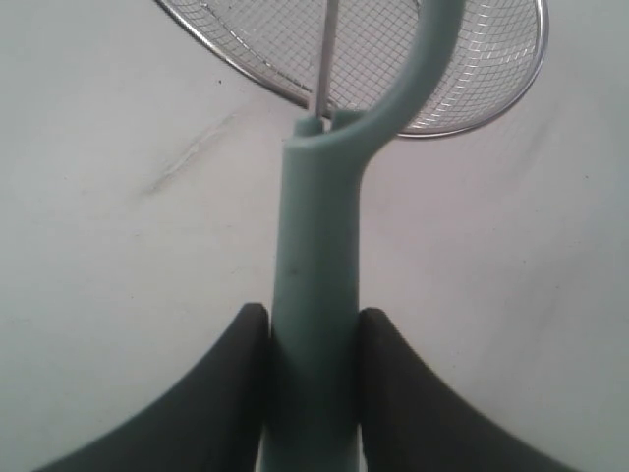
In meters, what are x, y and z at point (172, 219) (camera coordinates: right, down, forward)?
(-0.090, 0.004, 0.309)

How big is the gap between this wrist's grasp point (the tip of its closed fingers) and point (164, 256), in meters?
0.203

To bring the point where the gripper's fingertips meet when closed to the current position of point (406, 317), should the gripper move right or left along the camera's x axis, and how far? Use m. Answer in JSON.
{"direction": "right", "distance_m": 0.059}

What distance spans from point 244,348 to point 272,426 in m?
0.021

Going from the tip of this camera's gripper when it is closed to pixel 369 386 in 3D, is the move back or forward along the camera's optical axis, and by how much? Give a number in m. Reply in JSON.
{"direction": "back", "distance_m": 0.024}

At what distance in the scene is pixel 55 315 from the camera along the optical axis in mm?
284

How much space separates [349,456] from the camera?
10.0cm

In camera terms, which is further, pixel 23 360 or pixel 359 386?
pixel 23 360

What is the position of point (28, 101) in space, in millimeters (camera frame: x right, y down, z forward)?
(-189, -74, 324)

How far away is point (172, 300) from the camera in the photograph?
0.294 metres

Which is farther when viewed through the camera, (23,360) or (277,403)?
(23,360)

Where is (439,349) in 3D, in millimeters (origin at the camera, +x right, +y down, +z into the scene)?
(79, 85, 303)

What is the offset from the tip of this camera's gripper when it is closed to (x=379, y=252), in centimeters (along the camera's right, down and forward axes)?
(4.4, -0.6, 19.9)

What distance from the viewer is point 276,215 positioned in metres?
0.319

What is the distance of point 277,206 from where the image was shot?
0.321m

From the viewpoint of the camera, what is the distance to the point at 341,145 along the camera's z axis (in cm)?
10.5

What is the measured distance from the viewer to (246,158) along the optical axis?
328 millimetres

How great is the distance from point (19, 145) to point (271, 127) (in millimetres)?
162

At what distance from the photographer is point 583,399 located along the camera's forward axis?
0.303 meters

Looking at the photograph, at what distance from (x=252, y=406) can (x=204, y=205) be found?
23.4 cm

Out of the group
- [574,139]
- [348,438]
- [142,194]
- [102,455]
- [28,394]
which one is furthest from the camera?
[574,139]

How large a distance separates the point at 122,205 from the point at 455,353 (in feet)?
0.751

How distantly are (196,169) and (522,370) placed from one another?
9.61 inches

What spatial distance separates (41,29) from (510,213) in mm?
352

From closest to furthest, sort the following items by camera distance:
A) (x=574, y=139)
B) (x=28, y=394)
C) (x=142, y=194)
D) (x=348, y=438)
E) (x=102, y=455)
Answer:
(x=102, y=455) < (x=348, y=438) < (x=28, y=394) < (x=142, y=194) < (x=574, y=139)

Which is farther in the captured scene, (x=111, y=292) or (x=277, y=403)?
(x=111, y=292)

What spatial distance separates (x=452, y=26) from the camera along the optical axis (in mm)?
103
